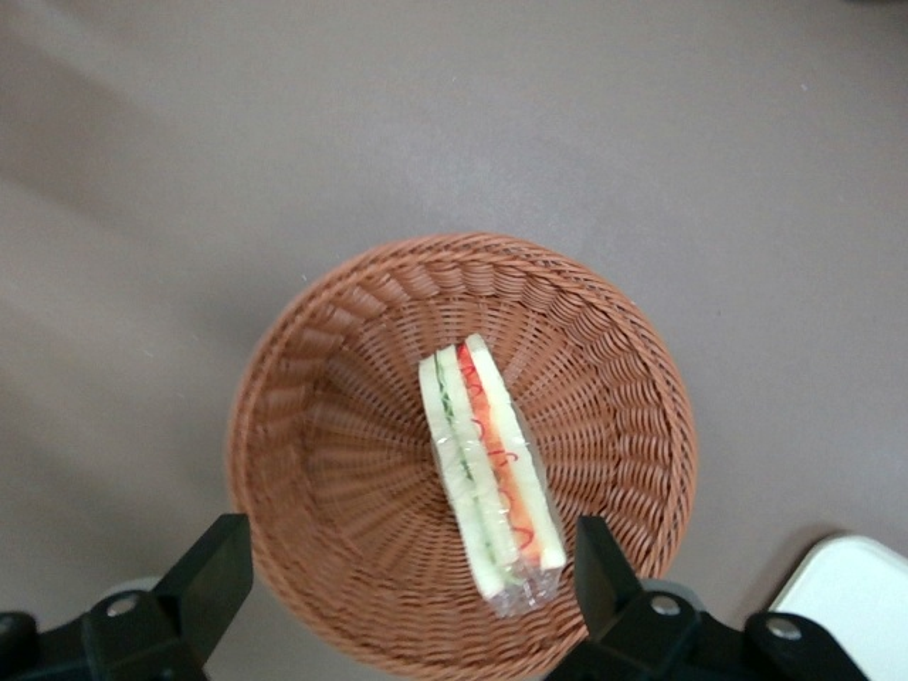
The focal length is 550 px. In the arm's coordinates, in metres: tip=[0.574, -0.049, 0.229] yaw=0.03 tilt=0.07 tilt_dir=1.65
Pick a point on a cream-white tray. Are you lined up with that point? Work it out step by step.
Cream-white tray: pixel (851, 596)
Where the gripper would land: (437, 409)
Gap right in the picture ~ 0.302 m
Gap up in the picture ~ -0.160 m
Picture right, in the arm's axes = (cos(yaw), sin(yaw)) = (cos(0.03), sin(0.03)) = (1.000, 0.030)
Picture up, in the arm's axes = (-sin(yaw), cos(yaw)) = (-0.030, 1.000)
Move = gap right * picture right + gap up * picture up = 0.302 * (1.000, 0.030) + (-0.160) * (-0.030, 1.000) = (0.307, -0.151) m
New position = tip + move = (0.574, -0.049) + (0.307, -0.151) = (0.881, -0.200) m
Length of the move = sqrt(0.307**2 + (-0.151)**2) = 0.342 m
Lined up (within 0.02 m)? 0.342 >= 0.02, so no
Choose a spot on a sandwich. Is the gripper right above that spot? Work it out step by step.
Sandwich: pixel (491, 461)
Where the gripper would land: (437, 409)
Gap right in the picture ~ 0.030 m
Gap up in the picture ~ -0.024 m
Picture right, in the arm's axes = (cos(yaw), sin(yaw)) = (cos(0.03), sin(0.03)) = (1.000, 0.030)
Picture up, in the arm's axes = (-sin(yaw), cos(yaw)) = (-0.030, 1.000)
Move = gap right * picture right + gap up * picture up = 0.030 * (1.000, 0.030) + (-0.024) * (-0.030, 1.000) = (0.031, -0.023) m
New position = tip + move = (0.574, -0.049) + (0.031, -0.023) = (0.605, -0.072) m
Length of the move = sqrt(0.031**2 + (-0.023)**2) = 0.039 m
Lined up (within 0.02 m)? 0.039 >= 0.02, so no
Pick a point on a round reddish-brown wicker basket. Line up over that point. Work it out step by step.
Round reddish-brown wicker basket: pixel (342, 467)
Where the gripper would land: (437, 409)
Gap right in the picture ~ -0.070 m
Gap up in the picture ~ -0.051 m
Picture right, in the arm's axes = (cos(yaw), sin(yaw)) = (cos(0.03), sin(0.03)) = (1.000, 0.030)
Picture up, in the arm's axes = (-sin(yaw), cos(yaw)) = (-0.030, 1.000)
Move = gap right * picture right + gap up * picture up = -0.070 * (1.000, 0.030) + (-0.051) * (-0.030, 1.000) = (-0.068, -0.053) m
New position = tip + move = (0.574, -0.049) + (-0.068, -0.053) = (0.506, -0.102) m
Length of the move = sqrt((-0.068)**2 + (-0.053)**2) = 0.086 m
Lined up to begin with (within 0.02 m)? 0.086 >= 0.02, so no
